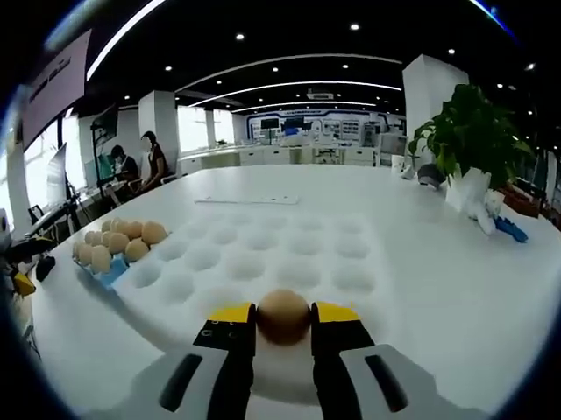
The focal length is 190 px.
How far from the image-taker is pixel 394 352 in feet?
0.156

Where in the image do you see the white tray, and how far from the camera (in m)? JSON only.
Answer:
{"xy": [263, 254], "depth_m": 0.202}

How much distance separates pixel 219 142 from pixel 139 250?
21.061 feet

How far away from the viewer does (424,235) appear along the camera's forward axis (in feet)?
0.853

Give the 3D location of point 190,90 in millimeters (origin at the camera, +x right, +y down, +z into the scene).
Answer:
(-2778, -3786, 4044)

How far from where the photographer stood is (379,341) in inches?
3.75

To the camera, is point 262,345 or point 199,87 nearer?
point 262,345

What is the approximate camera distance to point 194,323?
118 mm

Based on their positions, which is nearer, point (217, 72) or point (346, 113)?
point (217, 72)

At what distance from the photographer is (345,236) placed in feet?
0.732

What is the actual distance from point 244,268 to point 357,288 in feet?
0.361

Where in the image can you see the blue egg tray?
[110,269]

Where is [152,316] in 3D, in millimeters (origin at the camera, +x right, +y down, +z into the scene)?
(-119, 91, 119)

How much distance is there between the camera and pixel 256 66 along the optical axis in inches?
130.46

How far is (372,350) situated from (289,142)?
9.671ft

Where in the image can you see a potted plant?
(469, 166)

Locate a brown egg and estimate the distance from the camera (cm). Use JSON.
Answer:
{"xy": [283, 316], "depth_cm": 10.0}

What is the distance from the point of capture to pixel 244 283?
0.160 meters

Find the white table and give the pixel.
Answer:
(438, 341)

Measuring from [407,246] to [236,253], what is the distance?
250 mm

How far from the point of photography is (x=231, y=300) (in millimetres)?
141

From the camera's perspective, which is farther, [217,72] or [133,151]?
[133,151]
